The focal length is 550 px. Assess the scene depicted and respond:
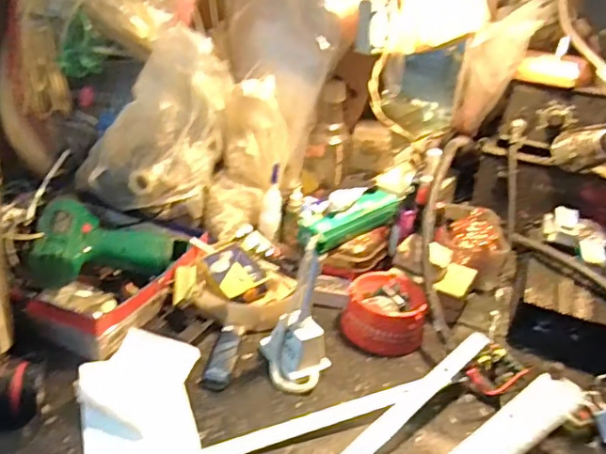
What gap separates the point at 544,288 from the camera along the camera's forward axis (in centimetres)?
60.9

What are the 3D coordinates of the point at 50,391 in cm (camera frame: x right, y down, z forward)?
(-22.4, 14.5, 47.4)

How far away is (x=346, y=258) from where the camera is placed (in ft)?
2.086

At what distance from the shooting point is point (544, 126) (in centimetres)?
72.3

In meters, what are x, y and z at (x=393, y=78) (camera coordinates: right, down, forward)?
(0.105, -0.174, 0.640)

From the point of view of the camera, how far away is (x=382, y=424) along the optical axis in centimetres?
46.6

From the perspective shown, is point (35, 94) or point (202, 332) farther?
point (35, 94)

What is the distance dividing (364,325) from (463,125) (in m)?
0.330

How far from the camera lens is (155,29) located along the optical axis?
638mm

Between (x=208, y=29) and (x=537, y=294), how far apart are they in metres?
0.529

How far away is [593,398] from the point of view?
1.759 ft

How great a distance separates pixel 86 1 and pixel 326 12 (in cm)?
28.0

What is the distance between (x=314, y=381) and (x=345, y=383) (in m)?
0.033

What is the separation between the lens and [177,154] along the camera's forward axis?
0.628m

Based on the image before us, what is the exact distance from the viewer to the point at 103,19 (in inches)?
24.57

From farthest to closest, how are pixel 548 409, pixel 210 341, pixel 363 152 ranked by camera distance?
pixel 363 152
pixel 210 341
pixel 548 409

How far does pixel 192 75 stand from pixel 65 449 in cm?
38.6

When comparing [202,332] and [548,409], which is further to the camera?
[202,332]

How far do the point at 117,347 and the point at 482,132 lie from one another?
0.548 metres

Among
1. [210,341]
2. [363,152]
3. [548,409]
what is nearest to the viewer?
[548,409]

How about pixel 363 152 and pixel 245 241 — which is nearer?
pixel 245 241

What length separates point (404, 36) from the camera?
26.43 inches

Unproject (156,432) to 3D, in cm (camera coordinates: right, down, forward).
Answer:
(-11.9, 16.6, 43.9)
